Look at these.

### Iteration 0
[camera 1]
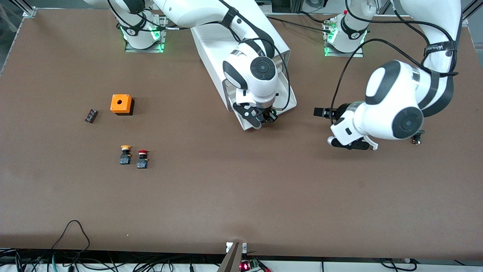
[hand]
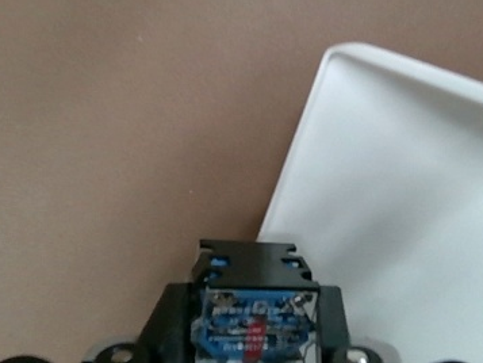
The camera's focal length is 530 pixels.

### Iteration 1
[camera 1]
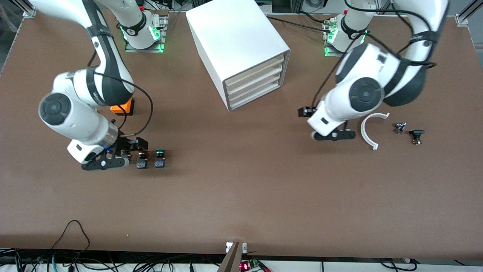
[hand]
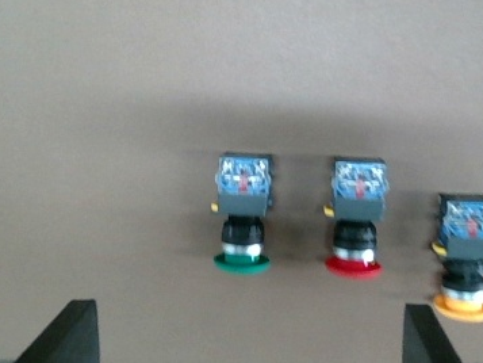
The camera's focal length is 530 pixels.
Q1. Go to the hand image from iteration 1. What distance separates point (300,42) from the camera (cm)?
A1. ~34.9 centimeters.

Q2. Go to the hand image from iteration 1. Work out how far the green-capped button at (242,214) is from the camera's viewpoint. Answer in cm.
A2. ~35.0 centimeters.

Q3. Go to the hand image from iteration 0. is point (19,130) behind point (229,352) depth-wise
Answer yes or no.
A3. Yes.

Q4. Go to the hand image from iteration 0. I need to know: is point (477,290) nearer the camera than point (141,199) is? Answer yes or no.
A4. Yes.

